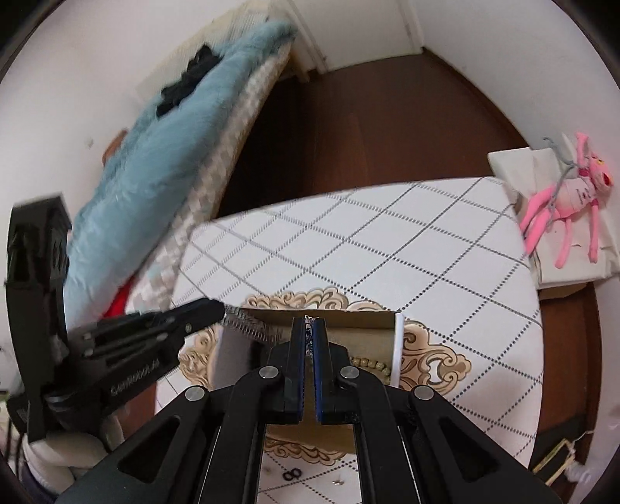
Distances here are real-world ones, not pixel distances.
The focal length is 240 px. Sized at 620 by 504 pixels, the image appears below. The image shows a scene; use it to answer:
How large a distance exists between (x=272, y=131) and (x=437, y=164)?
1051 millimetres

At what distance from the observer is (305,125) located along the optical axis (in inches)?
49.18

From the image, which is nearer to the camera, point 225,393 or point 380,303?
point 225,393

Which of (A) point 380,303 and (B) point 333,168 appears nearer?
(A) point 380,303

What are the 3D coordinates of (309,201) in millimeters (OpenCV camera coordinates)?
(1, -95, 357)

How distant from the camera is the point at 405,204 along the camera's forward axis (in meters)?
0.29

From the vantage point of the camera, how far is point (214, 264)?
38.8 centimetres

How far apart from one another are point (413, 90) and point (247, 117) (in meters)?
1.03

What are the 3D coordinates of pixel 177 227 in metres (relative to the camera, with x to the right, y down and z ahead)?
(-0.300, -0.082, 0.487)

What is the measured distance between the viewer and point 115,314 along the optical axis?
1.259 feet

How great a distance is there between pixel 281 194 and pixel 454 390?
40.36 inches

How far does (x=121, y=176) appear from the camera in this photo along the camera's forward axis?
44.3 centimetres

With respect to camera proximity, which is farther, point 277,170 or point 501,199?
point 277,170

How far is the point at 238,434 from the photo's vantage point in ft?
0.16

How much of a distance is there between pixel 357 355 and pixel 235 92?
3.010ft

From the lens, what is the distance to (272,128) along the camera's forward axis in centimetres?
139.2

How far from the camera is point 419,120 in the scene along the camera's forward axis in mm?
924

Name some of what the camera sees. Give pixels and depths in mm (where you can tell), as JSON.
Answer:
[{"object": "pink plush toy", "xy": [562, 209]}, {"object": "box", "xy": [397, 349], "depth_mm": 161}, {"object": "small earring", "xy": [337, 483]}, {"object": "wooden bead bracelet", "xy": [368, 363]}, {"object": "chain", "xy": [248, 330]}]
